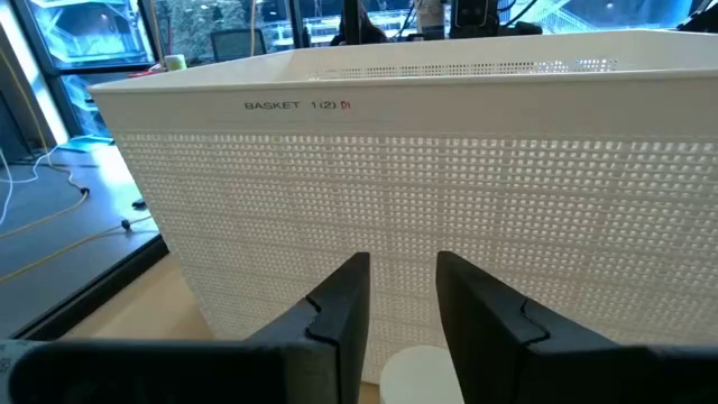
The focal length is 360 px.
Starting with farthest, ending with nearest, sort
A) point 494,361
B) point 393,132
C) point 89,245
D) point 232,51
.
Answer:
point 232,51 > point 89,245 > point 393,132 > point 494,361

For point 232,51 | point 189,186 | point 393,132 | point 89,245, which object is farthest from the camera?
point 232,51

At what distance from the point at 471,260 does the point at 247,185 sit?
0.123m

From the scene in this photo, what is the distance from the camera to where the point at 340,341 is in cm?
6.1

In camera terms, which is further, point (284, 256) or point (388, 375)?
point (284, 256)

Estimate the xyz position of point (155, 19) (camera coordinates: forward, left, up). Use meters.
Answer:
(3.262, 1.877, 1.685)

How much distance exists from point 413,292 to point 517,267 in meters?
0.056

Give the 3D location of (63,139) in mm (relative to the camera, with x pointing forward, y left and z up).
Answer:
(3683, 3064, 672)

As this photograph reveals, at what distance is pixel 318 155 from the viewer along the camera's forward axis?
0.573 ft

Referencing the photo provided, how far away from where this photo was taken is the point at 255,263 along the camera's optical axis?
224 mm

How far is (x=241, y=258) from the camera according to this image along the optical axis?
226 millimetres

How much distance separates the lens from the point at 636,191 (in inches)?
5.61

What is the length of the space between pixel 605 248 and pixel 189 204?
218mm

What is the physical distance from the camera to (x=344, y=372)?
0.217 feet

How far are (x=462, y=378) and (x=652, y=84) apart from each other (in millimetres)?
117

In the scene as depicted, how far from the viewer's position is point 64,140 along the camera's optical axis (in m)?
3.722

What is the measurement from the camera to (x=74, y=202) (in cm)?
264.0

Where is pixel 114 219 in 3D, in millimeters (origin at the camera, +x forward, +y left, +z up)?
(2362, 1622, -93)

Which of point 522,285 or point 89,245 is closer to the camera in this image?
point 522,285

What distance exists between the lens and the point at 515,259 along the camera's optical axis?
172mm

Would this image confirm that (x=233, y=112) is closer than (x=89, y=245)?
Yes

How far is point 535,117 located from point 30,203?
11.688 feet

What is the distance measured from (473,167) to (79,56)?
15.103ft
